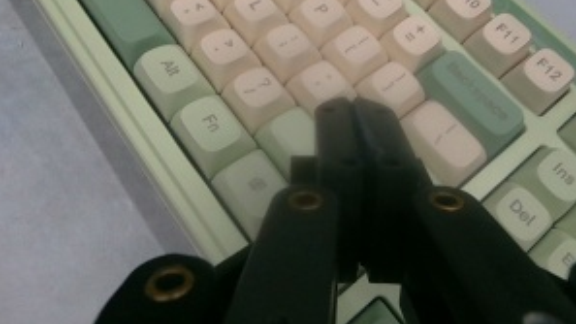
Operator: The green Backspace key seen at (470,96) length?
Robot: ~36 millimetres.
